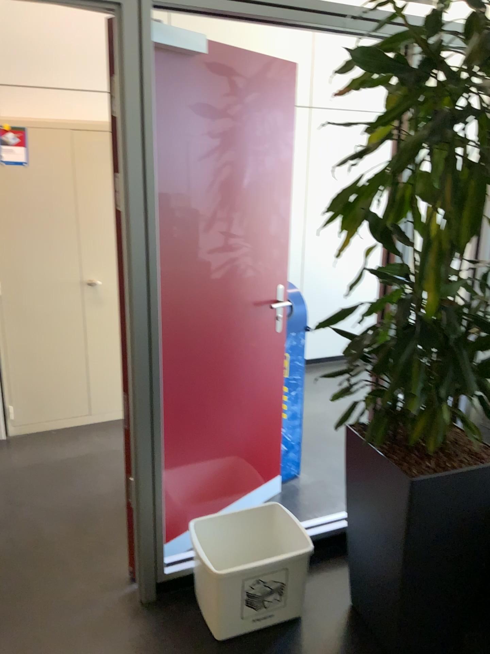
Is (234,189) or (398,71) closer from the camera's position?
(398,71)

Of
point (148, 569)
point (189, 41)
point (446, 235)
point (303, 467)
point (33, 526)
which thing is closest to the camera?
point (446, 235)

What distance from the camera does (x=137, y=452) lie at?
2057 millimetres

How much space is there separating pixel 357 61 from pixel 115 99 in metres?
0.79

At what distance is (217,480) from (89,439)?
49.4 inches

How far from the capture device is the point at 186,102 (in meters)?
1.97

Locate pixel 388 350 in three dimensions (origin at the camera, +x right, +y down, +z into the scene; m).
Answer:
(0.42, 0.09, 1.58)

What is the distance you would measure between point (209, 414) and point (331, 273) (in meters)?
2.59

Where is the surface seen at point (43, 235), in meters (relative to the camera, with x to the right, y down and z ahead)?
(-1.19, -0.50, 3.25)

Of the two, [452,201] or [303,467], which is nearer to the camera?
[452,201]

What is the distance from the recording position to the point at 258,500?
8.83ft

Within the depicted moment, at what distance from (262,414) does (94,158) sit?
1.84m

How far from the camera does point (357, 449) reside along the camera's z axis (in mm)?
1962

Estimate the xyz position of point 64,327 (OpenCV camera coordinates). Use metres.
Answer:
(-1.14, 0.05, 3.44)

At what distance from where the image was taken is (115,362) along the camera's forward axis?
12.0 feet

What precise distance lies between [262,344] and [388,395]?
97 cm

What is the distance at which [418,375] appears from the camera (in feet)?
5.36

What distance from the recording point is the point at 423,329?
154 cm

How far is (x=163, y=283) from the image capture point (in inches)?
80.9

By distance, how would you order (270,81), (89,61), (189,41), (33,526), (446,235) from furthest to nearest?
(89,61)
(33,526)
(270,81)
(189,41)
(446,235)

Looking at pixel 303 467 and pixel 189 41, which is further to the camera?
pixel 303 467

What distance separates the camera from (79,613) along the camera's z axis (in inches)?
81.4

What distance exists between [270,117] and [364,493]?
1563 millimetres
